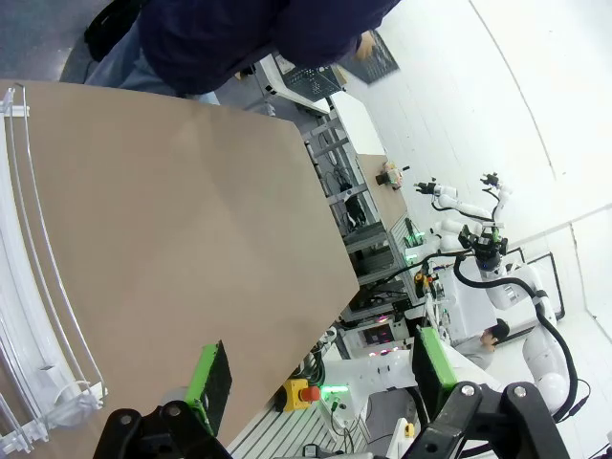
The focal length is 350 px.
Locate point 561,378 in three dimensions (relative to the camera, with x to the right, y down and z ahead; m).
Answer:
(0.636, 0.357, 0.645)

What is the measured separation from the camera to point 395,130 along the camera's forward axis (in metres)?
4.04

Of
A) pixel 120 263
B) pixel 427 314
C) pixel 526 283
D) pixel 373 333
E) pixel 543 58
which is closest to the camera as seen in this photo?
pixel 120 263

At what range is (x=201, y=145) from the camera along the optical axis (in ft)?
2.11

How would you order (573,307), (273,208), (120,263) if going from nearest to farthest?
1. (120,263)
2. (273,208)
3. (573,307)

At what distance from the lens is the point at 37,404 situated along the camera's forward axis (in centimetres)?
24.6

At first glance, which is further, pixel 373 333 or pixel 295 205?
pixel 373 333

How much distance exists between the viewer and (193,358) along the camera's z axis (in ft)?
1.54

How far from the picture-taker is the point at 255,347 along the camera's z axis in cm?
59.5

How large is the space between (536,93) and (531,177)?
1.02 m

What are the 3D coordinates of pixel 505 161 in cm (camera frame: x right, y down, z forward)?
(230.8, -85.6, 351.7)

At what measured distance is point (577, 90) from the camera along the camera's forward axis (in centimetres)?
294.2

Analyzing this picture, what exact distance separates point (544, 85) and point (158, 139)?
14.129 feet

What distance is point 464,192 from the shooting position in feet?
12.49

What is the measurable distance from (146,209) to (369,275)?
230.8 centimetres

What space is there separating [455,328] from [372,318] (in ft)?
2.22

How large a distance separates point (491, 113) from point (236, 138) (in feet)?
12.39

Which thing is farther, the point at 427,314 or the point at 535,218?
the point at 535,218

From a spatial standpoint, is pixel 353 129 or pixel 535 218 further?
pixel 535 218

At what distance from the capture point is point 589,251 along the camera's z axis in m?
3.18

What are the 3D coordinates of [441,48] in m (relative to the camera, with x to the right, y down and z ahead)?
(1.638, -2.267, 3.581)

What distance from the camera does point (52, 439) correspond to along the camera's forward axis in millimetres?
246

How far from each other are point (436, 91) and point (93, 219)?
4.16 meters
